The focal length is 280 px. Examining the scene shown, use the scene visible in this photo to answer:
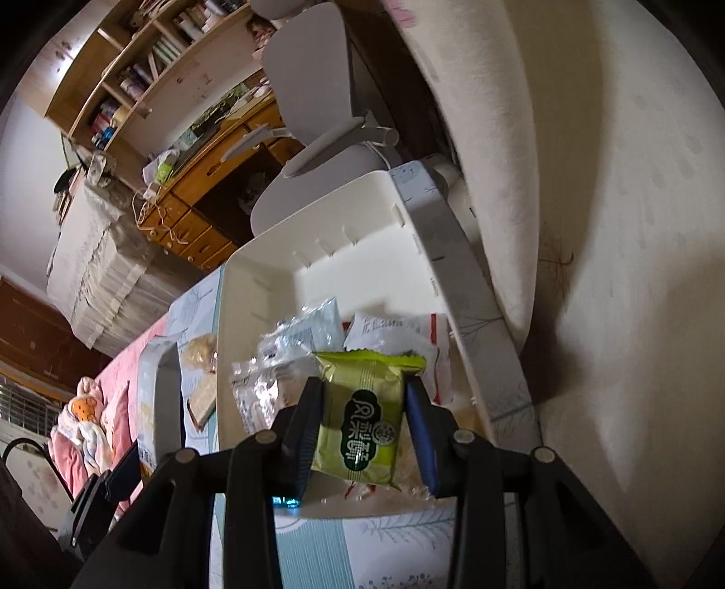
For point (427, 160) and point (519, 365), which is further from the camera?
point (427, 160)

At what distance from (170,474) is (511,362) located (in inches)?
10.36

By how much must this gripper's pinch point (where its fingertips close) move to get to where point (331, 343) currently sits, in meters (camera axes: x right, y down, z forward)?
(-0.033, -0.006, 0.141)

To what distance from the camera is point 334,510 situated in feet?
0.577

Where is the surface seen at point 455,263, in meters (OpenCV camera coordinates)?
(0.102, -0.055, 0.298)

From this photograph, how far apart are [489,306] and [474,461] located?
22.5cm

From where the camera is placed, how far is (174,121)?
1.051 metres

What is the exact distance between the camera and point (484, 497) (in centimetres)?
5.2

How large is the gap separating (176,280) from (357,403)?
171.4 cm

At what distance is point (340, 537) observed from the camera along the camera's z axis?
0.743 ft

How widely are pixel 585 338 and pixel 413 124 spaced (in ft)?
2.885

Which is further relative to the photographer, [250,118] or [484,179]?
[250,118]

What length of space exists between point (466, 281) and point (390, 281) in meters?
0.088

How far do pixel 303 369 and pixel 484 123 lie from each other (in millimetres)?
226

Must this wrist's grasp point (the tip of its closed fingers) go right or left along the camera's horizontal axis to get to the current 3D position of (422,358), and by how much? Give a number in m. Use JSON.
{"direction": "right", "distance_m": 0.024}

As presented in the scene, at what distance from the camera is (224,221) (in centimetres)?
134.4

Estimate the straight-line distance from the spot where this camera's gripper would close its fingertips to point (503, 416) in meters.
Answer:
0.163

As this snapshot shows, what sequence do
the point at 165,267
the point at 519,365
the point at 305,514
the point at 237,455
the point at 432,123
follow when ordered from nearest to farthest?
the point at 237,455
the point at 305,514
the point at 519,365
the point at 432,123
the point at 165,267

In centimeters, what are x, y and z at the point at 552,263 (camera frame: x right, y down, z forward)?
(16.4, -4.2, 19.9)

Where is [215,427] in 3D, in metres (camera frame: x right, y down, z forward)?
(-0.231, 0.179, 0.362)

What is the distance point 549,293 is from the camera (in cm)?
22.4

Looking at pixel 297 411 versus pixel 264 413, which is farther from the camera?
pixel 264 413

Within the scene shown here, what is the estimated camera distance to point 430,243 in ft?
1.054

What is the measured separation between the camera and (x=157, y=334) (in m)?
0.815

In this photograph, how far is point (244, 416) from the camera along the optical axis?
0.239 meters

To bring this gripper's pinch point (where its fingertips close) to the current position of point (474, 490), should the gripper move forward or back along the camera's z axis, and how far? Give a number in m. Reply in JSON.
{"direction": "back", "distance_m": 0.074}

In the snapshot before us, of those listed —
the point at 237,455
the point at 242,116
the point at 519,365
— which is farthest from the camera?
the point at 242,116
